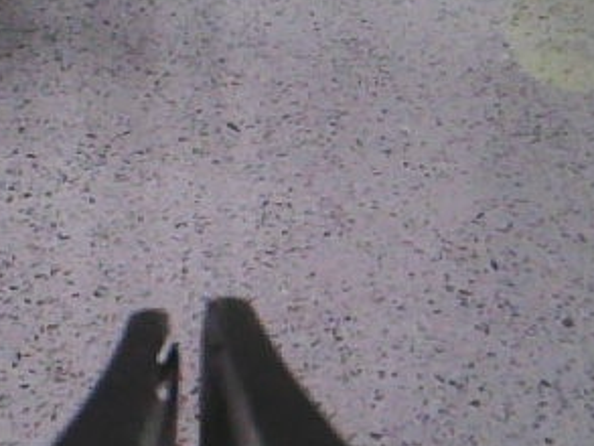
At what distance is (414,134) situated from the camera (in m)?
0.36

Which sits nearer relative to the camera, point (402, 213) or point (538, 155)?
point (402, 213)

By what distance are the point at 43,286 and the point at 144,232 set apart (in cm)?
3.7

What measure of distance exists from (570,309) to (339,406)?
0.08 m

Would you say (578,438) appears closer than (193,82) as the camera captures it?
Yes

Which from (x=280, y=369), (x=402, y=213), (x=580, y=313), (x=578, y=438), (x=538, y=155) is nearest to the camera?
(x=280, y=369)

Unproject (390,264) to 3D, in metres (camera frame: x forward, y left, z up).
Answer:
(0.315, -0.029, -0.012)

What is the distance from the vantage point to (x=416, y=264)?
1.036 feet

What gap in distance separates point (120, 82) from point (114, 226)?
7.5cm

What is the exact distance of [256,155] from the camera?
1.129ft

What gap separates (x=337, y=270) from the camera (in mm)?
311

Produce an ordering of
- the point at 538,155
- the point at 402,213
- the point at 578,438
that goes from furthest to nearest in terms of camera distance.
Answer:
1. the point at 538,155
2. the point at 402,213
3. the point at 578,438

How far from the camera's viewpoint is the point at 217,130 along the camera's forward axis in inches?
13.84

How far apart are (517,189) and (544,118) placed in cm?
4.2

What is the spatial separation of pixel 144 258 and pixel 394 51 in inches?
5.77

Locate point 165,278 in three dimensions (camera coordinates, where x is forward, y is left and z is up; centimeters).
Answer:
(30.1, 4.0, -1.7)

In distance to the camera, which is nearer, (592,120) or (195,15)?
(592,120)

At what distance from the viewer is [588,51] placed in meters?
0.41

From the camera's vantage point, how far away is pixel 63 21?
1.281 ft

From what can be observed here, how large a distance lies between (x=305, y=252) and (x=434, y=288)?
0.133 feet

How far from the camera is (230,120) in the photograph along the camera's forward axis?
1.167 ft

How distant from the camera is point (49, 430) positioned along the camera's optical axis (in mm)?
262

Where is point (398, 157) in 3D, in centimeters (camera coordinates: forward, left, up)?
(35.1, -3.5, 2.3)
